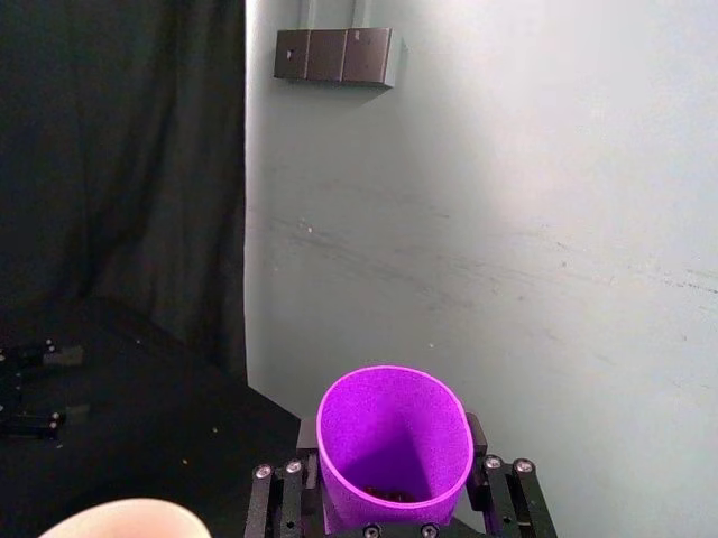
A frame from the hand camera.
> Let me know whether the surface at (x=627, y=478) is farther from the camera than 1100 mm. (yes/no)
no
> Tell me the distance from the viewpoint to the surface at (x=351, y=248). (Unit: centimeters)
about 87.7 cm
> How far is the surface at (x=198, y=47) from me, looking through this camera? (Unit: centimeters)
about 85.8 cm
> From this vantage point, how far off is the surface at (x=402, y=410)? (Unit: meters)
about 0.160 m
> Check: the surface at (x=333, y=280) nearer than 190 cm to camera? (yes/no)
yes
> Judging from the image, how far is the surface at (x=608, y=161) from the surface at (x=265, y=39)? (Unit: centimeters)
about 68.4 cm
